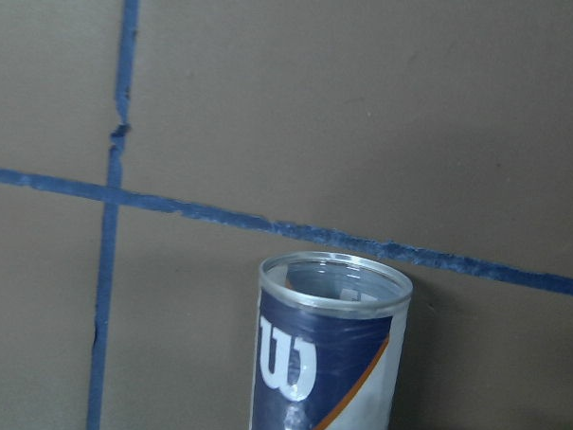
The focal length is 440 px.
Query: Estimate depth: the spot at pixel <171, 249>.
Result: Roughly 275 mm
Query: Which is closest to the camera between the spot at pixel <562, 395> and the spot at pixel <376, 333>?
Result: The spot at pixel <376, 333>
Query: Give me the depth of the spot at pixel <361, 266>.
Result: Roughly 252 mm
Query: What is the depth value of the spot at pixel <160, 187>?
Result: Roughly 270 mm
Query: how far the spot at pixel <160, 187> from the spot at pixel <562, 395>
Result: Roughly 264 mm
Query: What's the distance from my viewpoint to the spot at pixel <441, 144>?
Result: Roughly 241 mm
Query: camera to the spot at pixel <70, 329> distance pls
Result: Roughly 296 mm
